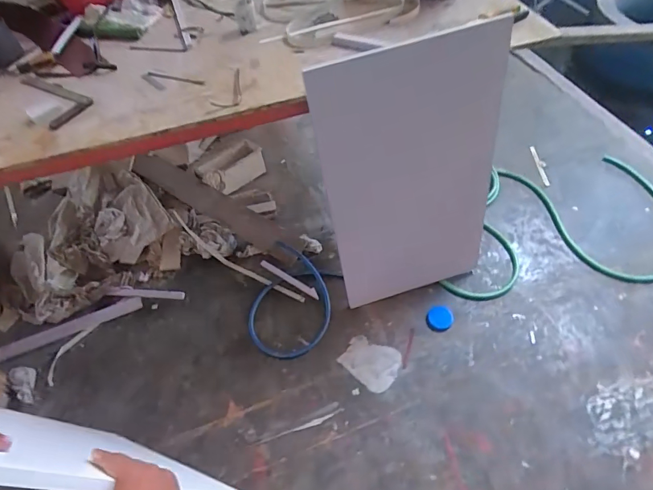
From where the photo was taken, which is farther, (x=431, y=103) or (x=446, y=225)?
(x=446, y=225)

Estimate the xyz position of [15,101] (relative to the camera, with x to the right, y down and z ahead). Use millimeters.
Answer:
(-830, -383, 1081)

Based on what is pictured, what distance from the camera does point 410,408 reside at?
1397 mm

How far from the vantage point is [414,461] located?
4.235 ft

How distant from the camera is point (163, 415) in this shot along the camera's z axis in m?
1.49

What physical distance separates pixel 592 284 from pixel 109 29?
1975 millimetres

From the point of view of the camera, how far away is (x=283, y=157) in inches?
87.31

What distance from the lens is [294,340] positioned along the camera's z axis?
157.4 centimetres

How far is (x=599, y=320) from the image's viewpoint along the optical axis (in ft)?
5.12

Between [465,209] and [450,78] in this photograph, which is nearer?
[450,78]

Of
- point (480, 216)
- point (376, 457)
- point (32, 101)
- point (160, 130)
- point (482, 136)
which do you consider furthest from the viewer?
point (480, 216)

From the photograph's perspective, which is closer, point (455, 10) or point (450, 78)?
point (450, 78)

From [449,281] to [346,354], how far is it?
0.53 meters

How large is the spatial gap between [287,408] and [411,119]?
106.8cm

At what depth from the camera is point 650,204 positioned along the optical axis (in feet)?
6.16

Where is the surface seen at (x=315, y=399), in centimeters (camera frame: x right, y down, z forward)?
(-3.9, 55.2, 144.7)

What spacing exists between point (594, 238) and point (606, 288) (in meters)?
0.41

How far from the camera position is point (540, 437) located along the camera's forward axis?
1.28 metres

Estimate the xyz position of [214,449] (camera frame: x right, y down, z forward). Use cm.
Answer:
(-37.8, 69.4, 137.4)

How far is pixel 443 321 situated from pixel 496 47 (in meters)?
0.95

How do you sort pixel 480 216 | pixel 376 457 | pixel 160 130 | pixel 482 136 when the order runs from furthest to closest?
pixel 480 216 > pixel 482 136 > pixel 376 457 > pixel 160 130

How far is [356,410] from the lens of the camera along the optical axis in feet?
4.60

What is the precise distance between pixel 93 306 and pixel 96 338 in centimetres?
13.2
